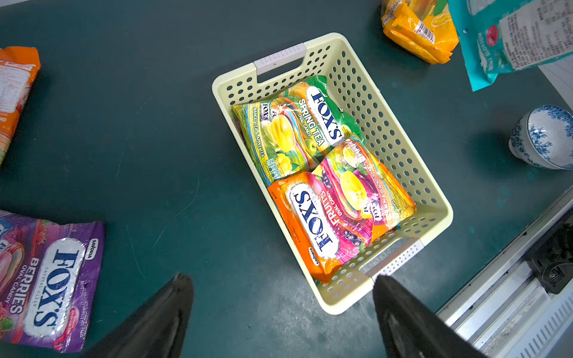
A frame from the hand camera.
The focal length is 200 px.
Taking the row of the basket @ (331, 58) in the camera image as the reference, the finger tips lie below it.
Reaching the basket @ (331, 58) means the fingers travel 3.0 inches to the right, 3.8 inches up and 11.9 inches forward.
